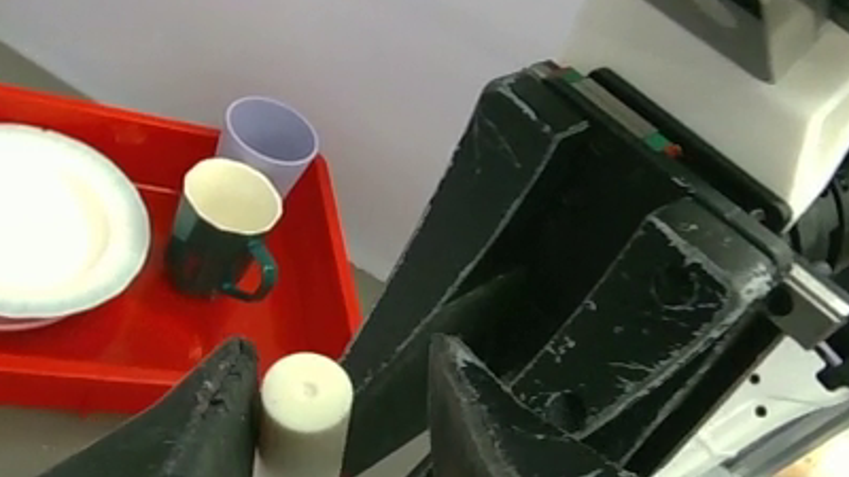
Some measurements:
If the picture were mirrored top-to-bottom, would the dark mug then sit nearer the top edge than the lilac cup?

Yes

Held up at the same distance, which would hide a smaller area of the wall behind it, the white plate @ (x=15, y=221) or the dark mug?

The dark mug

